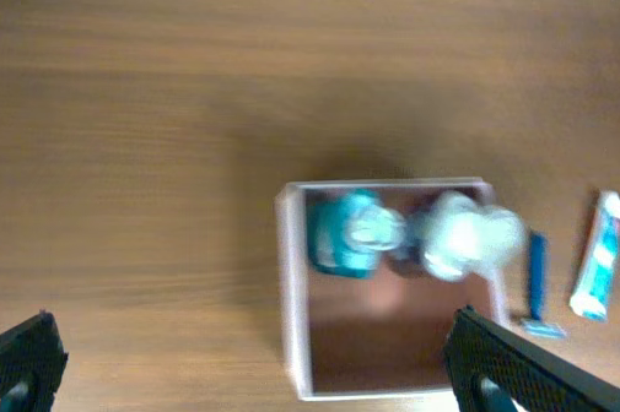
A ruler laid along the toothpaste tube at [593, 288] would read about 16 cm.
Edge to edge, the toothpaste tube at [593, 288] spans 3 cm.
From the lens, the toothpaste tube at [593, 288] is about 47 cm away.
